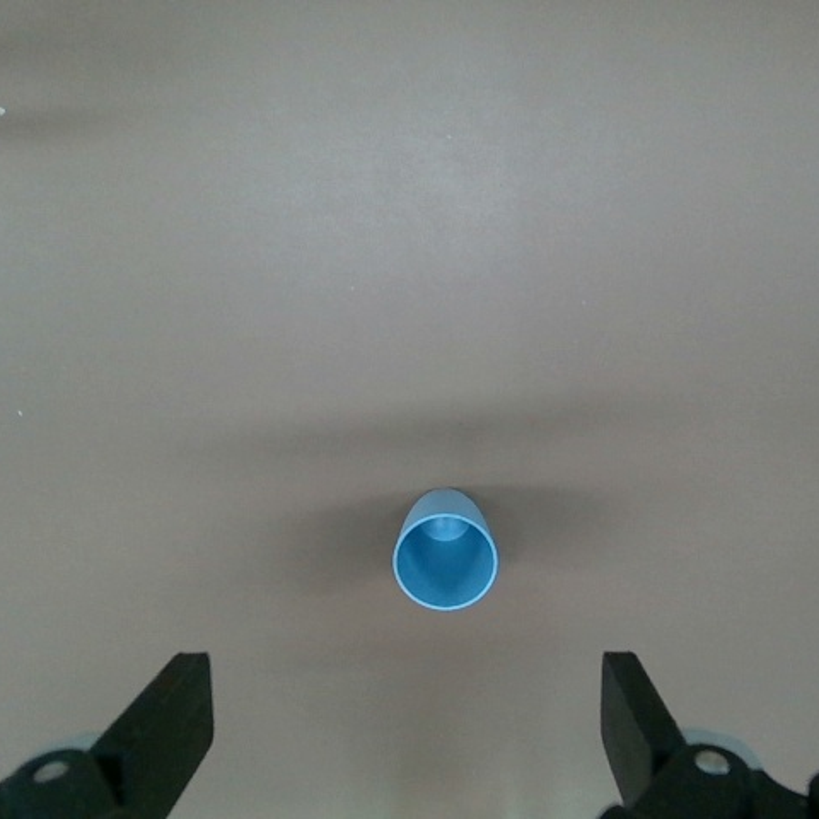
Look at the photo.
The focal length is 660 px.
Operator: Would the blue cup remain out ahead of the end effector after it moves 23 centimeters forward?
1: Yes
2: No
Robot: 1
Operator: How far should the hand move laterally to line up with the blue cup in cm?
Robot: 0.7 centimeters right
